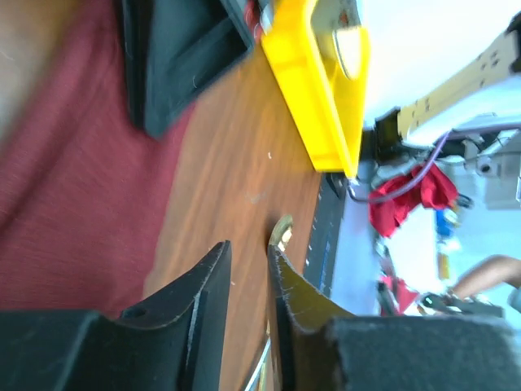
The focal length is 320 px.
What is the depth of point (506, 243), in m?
2.489
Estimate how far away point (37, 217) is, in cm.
14.4
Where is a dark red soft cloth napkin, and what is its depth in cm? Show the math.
Location: (85, 179)
Edges: (7, 142), (171, 183)
Size in pixels = √((171 − 7)² + (183 − 142)²) = 169 px
Actual size ≈ 9.5 cm
Distance = focal length × actual size ÷ size in pixels = 320 × 9.5 ÷ 169 = 18.0 cm
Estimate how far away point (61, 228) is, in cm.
15.5
